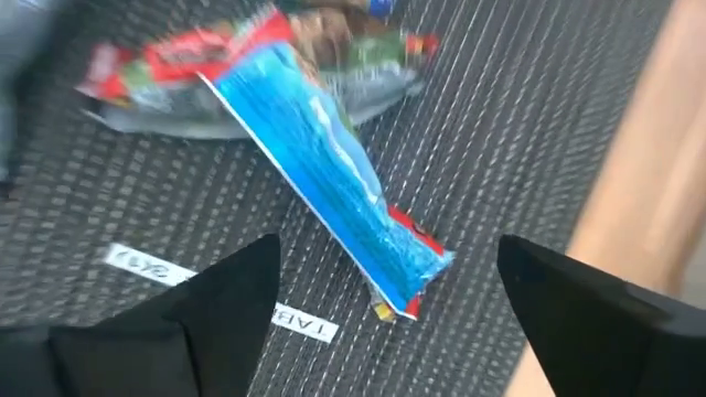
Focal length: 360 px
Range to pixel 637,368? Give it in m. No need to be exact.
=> 0.06
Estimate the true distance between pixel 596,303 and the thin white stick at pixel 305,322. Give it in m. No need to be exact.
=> 0.13
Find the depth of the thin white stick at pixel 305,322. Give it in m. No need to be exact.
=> 0.17
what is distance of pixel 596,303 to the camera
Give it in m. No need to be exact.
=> 0.07
